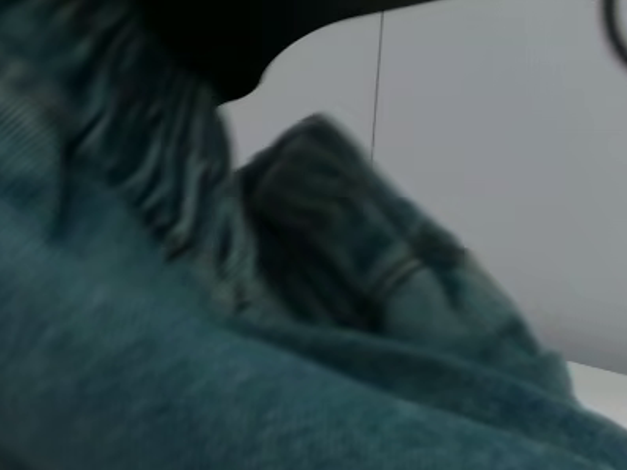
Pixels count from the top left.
Operator: From where this photo was taken, how far away is the spot at (261,95) in metres? Leave out the unit.
Robot: 0.925
Operator: What's the camera's distance to the spot at (558,106) in metres? Leave out the unit.
Robot: 0.750
Operator: If you measured straight from the spot at (416,125) to the spot at (521,193) with a ruler, what would you get in metres? Leave out the unit.
Robot: 0.112
Operator: How far is the spot at (493,112) located from the spot at (540,270) in metres? Leave out the unit.
Robot: 0.131
Operator: Compute the depth of the spot at (416,125) in camera coordinates. I need it in metres. Leave out the unit.
Robot: 0.825
Operator: How much distance separates the camera from the spot at (521,193) in metres? Leave out the unit.
Robot: 0.770
